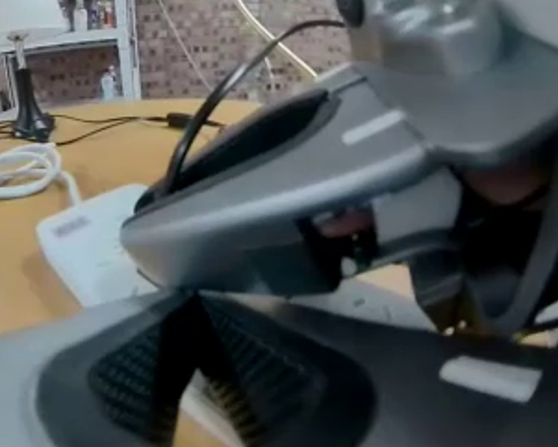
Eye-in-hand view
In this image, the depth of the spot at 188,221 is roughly 9.0 cm.
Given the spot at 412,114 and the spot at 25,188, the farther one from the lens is the spot at 25,188.
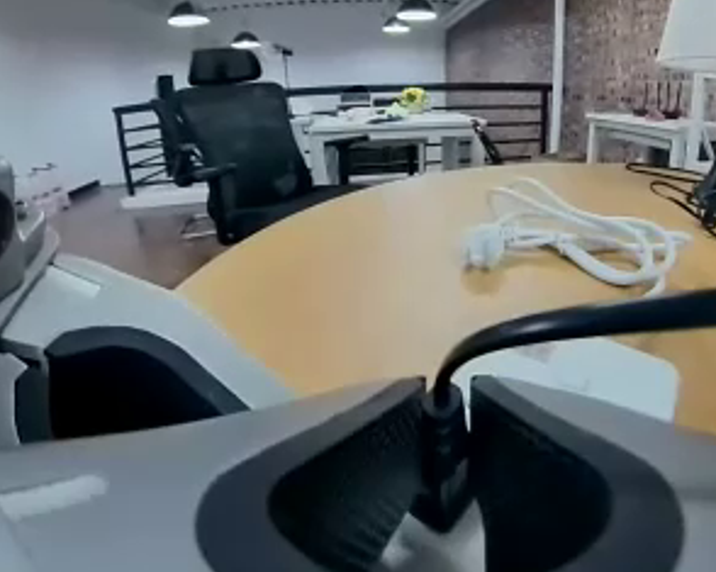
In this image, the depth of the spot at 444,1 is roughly 372.9 cm.
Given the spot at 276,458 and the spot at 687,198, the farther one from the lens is the spot at 687,198.
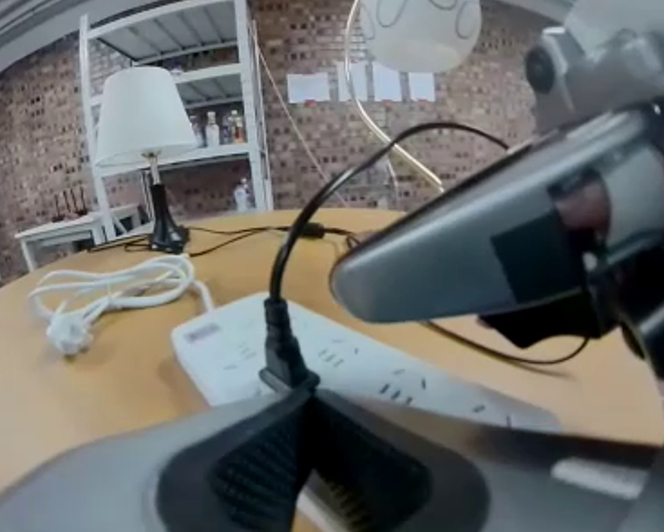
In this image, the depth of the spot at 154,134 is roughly 37.0 cm.
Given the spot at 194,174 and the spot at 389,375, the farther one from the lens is the spot at 194,174.
